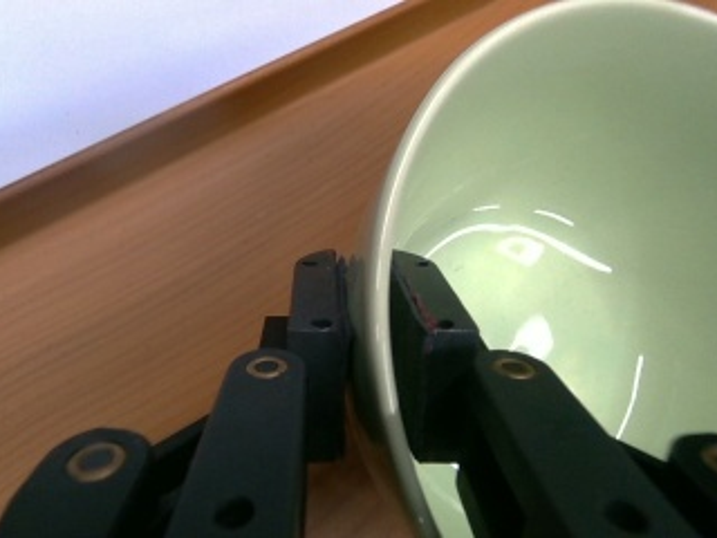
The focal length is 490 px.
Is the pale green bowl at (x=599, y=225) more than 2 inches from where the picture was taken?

yes

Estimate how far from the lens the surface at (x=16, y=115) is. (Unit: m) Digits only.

0.109

